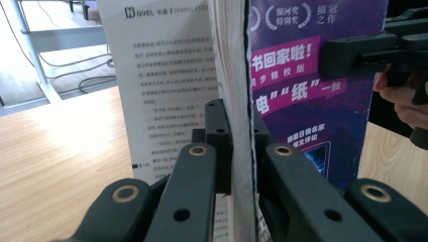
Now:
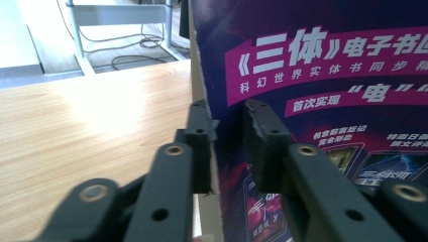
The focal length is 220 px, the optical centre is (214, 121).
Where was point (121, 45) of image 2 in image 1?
[87, 68]
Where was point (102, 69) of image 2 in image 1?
[69, 93]
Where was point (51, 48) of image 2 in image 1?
[10, 78]
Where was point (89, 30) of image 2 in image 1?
[50, 56]
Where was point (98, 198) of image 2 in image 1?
on the gripper
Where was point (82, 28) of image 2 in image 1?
[43, 54]
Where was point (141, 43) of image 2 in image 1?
[109, 63]
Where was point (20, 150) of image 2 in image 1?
out of view
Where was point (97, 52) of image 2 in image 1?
[62, 77]
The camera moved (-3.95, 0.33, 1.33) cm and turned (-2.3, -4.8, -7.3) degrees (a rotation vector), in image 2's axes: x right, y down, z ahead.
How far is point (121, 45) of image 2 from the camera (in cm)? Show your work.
Match in image 1: (87, 68)
Lens distortion: small
Corrected for the turn = (87, 68) rotated by (2.3, 4.8, 7.3) degrees = (117, 47)
Disparity in x = 117 - 121 = -4 px, too small to triangulate
Depth by eye ≈ 194.5 cm
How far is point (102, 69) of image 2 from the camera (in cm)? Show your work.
Match in image 1: (69, 93)
Lens distortion: small
Corrected for the turn = (69, 93) rotated by (2.3, 4.8, 7.3) degrees = (98, 69)
Disparity in x = 98 - 102 = -4 px, too small to triangulate
Depth by eye ≈ 159.5 cm
